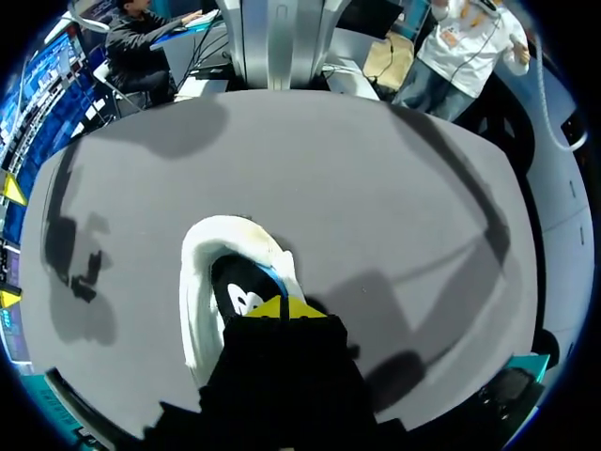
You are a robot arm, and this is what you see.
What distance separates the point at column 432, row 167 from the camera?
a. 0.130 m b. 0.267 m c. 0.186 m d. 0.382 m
b

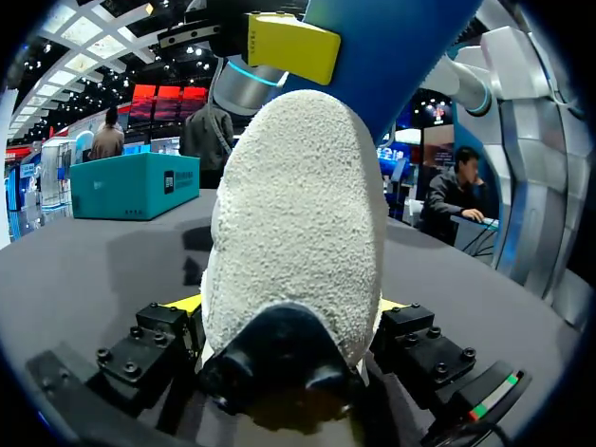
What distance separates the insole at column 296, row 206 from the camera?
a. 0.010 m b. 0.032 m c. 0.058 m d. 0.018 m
c

